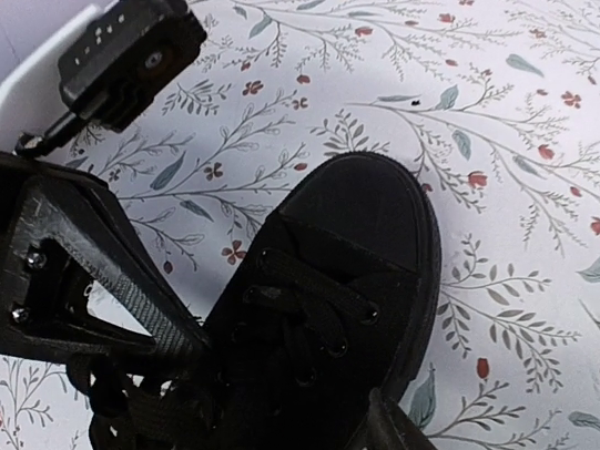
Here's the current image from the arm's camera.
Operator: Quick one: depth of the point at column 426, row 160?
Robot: ~20.9 cm.
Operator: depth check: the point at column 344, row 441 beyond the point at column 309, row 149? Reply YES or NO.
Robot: NO.
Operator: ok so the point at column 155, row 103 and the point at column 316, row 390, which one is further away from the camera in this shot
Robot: The point at column 155, row 103.
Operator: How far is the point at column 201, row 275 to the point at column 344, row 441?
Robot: ~11.9 cm.
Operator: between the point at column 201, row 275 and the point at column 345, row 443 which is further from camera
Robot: The point at column 201, row 275.
